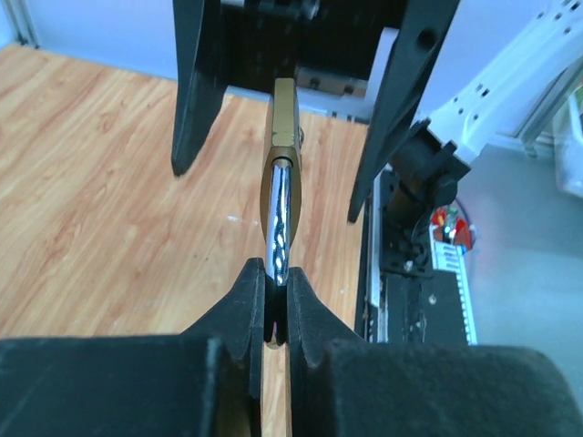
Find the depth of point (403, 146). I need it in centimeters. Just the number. 48.1
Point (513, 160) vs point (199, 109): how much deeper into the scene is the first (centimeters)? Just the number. 54.4
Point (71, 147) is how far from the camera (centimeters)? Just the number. 57.3
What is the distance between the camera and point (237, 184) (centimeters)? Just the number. 57.6
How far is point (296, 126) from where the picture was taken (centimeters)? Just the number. 15.3
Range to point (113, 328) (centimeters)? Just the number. 40.7
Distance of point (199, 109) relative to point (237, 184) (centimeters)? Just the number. 39.3
